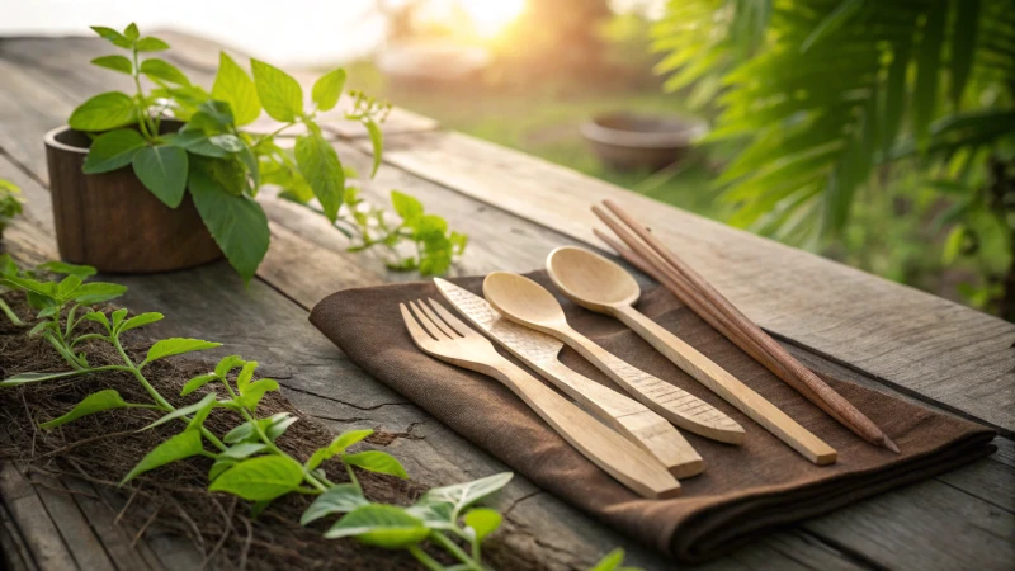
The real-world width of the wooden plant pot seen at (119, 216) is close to 10.9 centimetres.
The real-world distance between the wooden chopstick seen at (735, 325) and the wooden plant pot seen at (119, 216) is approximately 35.0 centimetres.
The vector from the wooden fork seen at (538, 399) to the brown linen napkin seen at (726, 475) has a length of 9.4 centimetres.
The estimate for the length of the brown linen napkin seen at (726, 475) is 30.5 centimetres.
